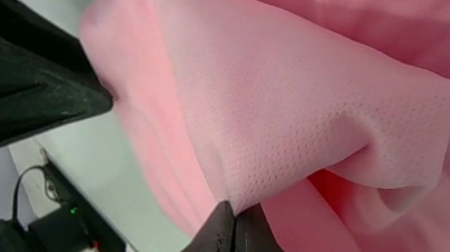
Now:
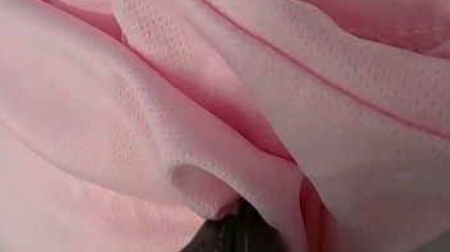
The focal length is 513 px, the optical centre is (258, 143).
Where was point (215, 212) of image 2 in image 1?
moved
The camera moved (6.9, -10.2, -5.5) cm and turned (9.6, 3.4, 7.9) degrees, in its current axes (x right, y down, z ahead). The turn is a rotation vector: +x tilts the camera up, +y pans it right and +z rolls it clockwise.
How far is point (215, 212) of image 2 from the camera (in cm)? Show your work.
Match in image 1: it moved, so can't triangulate
Estimated depth ≈ 12.4 cm
